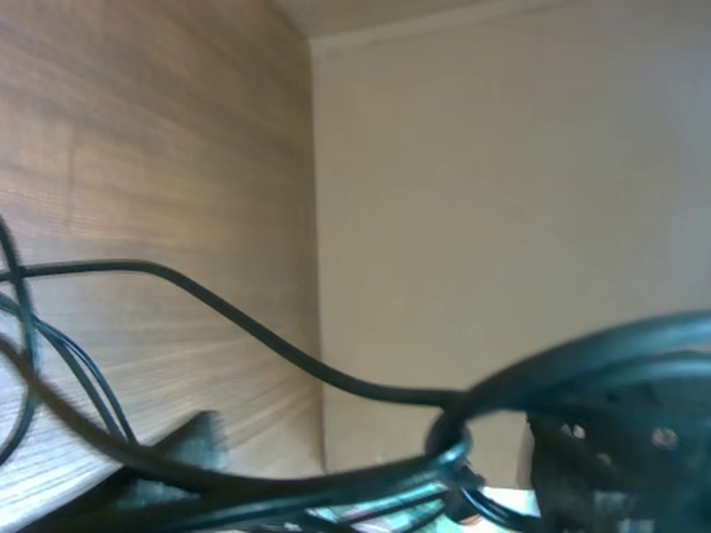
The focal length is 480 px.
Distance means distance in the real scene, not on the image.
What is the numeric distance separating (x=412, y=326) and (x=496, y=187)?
0.876ft

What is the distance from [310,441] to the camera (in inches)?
31.86

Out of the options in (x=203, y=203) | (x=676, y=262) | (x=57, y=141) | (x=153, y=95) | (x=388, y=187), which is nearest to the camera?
(x=57, y=141)

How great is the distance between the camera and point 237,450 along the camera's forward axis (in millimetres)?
626

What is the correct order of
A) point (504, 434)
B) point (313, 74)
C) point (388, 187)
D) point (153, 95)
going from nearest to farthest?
point (153, 95) → point (504, 434) → point (388, 187) → point (313, 74)

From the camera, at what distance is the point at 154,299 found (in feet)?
1.686

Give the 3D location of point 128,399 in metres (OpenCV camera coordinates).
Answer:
(-0.219, 0.128, 0.473)

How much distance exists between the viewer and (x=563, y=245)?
2.358 ft

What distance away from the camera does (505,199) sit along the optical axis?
0.752 meters

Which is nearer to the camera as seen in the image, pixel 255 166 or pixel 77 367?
pixel 77 367

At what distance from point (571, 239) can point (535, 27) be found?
13.37 inches

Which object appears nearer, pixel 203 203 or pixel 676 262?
pixel 203 203

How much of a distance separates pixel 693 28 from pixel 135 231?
0.785 m

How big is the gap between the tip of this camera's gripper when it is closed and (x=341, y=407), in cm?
79.0

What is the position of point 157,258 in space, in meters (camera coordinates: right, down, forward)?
(-0.209, -0.009, 0.519)

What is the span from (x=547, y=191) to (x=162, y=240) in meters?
0.551

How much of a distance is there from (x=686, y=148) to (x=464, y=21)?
39.7 cm

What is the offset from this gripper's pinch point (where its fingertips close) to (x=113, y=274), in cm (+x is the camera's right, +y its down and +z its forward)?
(-23.4, -2.6, 37.2)

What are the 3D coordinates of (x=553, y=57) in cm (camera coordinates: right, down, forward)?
(30.9, -32.7, 72.9)

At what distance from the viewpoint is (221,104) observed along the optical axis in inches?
25.09

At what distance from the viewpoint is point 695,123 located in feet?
2.141

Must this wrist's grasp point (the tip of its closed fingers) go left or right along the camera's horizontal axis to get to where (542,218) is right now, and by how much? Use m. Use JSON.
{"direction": "right", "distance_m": 0.288}

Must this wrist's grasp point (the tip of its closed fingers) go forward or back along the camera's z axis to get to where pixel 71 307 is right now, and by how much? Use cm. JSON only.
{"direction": "forward", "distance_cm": 33.1}

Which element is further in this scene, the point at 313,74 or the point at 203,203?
the point at 313,74

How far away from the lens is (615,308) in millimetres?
690

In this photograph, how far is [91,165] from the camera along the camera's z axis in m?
0.451

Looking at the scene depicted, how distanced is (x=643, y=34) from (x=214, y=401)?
0.787m
